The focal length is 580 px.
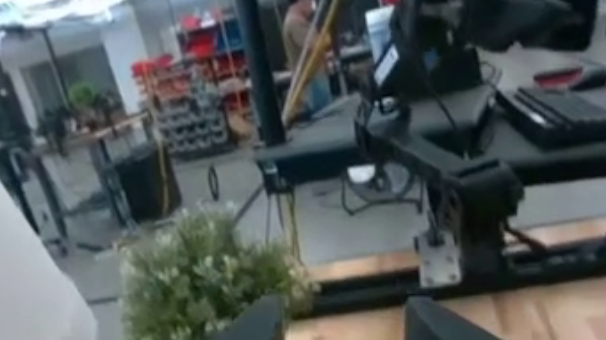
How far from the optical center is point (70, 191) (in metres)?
4.87

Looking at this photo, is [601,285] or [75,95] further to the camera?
[75,95]

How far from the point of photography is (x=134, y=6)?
4.95 metres

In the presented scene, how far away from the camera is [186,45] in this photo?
5070 millimetres

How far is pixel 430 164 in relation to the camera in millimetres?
748

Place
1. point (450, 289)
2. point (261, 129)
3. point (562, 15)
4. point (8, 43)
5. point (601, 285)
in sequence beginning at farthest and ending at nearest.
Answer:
1. point (8, 43)
2. point (261, 129)
3. point (450, 289)
4. point (601, 285)
5. point (562, 15)

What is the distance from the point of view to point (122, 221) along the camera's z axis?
4720mm

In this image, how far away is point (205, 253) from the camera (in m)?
0.52

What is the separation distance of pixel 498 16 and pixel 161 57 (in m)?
4.81

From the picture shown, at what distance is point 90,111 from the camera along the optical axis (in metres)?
4.91

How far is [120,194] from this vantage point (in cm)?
469.7

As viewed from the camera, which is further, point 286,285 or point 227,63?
point 227,63

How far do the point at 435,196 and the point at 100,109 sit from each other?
15.209 ft

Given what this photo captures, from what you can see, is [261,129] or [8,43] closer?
[261,129]

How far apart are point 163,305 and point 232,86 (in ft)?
15.65

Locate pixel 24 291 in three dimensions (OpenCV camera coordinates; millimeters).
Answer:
(-83, 36, 168)

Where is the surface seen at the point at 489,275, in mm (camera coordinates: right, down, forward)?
(228, 129, 703)

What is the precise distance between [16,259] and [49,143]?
5046 mm

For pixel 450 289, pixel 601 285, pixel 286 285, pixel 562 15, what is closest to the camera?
pixel 562 15

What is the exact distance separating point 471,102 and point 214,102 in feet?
13.67

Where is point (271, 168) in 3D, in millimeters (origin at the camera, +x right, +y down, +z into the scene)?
(-63, -2, 1171)

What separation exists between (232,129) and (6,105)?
183.2 centimetres

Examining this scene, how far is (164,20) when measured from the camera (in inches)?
197.49
